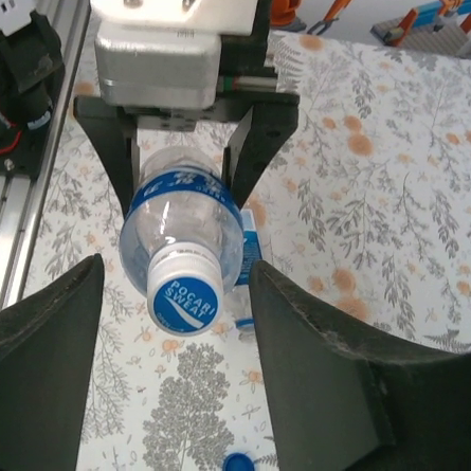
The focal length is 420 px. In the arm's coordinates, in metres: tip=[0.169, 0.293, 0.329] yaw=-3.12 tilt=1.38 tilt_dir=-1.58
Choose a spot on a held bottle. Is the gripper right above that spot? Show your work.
Held bottle: at (184, 222)
Spot straight below the gripper: (173, 274)
Offset right in the picture ≈ 0.007 m
Offset up in the picture ≈ 0.030 m
Picture right, in the arm's axes = (cos(yaw), sin(yaw)) = (cos(-3.12), sin(-3.12)) = (-1.000, -0.022)
Picture up, in the arm's axes = (-sin(yaw), cos(yaw)) = (0.022, -1.000)
Move = offset right · picture right + offset up · picture up = 0.007 · (-1.000, -0.022) + 0.030 · (0.022, -1.000) = (-0.006, -0.030) m
Goal = tip + move = (0.169, 0.293) + (-0.006, -0.030) = (0.163, 0.263) m
Length of the move = √((-0.006)² + (-0.030)²) = 0.031 m
Lined up (within 0.02 m)? 0.031 ≥ 0.02, so no
